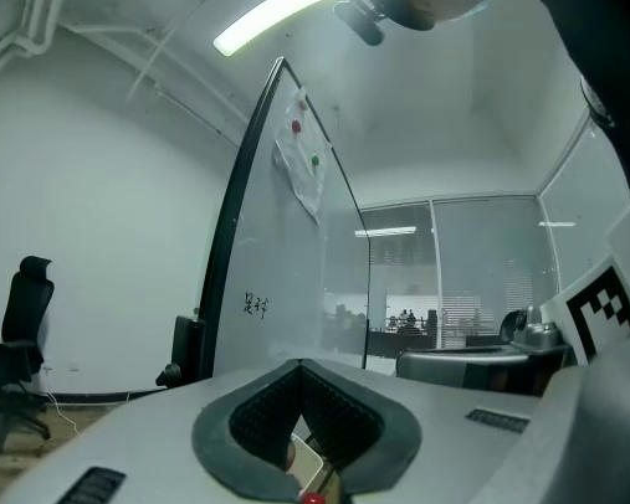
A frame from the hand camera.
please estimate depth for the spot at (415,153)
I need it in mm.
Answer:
2026 millimetres, roughly.
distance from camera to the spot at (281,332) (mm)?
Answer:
That's 276 millimetres.
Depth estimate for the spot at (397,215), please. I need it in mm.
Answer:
Approximately 1960 millimetres.
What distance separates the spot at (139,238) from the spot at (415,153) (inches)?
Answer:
That's roughly 121.1 inches.
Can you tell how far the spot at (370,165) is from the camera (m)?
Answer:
Estimated at 2.248 metres.
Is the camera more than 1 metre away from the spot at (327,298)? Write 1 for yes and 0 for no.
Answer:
0
